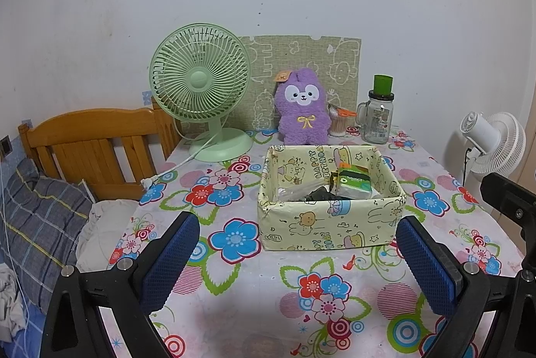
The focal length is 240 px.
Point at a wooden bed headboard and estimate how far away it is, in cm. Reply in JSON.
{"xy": [93, 142], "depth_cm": 62.8}
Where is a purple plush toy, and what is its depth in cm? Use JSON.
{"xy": [303, 109], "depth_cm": 59.8}
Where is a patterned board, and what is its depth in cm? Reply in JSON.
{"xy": [325, 61], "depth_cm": 66.4}
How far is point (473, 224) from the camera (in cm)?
34.0
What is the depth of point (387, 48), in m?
0.660
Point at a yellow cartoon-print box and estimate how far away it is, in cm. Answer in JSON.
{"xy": [328, 224], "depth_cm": 28.9}
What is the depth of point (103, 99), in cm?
60.2
